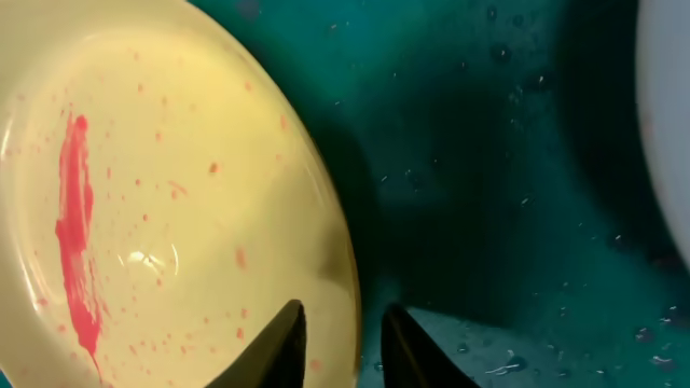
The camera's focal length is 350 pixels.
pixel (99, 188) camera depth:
13.3 cm
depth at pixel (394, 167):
9.8 cm
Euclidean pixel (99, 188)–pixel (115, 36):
5.6 cm
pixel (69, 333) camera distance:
15.9 cm
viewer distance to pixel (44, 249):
15.3 cm
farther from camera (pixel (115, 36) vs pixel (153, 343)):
Pixel (153, 343)
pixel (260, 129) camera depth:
10.2 cm
